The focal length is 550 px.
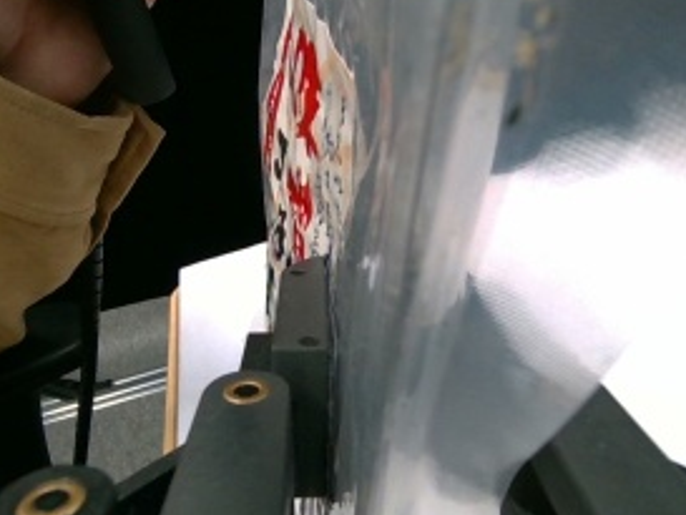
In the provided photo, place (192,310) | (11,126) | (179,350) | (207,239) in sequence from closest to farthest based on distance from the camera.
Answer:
(11,126)
(179,350)
(192,310)
(207,239)

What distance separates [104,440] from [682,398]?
120.8 centimetres

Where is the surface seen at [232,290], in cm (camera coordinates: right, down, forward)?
(-8.8, 2.6, 43.0)

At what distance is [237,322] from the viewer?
39.5cm

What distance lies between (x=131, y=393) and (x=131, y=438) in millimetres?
145

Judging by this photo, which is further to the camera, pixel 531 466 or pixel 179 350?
pixel 179 350

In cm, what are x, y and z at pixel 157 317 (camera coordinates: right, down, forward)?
(-53.0, 17.2, 153.6)

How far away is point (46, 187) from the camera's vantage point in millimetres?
260

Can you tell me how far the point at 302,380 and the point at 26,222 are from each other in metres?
0.246

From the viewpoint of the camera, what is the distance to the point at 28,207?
0.863 ft

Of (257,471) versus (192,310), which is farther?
(192,310)

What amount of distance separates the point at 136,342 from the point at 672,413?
1402mm

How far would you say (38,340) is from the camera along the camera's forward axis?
1.274 feet

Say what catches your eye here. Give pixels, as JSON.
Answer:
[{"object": "bag", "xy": [395, 151]}]

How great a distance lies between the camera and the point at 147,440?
1.176m

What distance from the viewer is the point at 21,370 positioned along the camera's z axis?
368 mm

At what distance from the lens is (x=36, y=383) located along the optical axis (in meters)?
0.376

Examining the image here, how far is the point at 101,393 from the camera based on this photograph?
1.323 metres
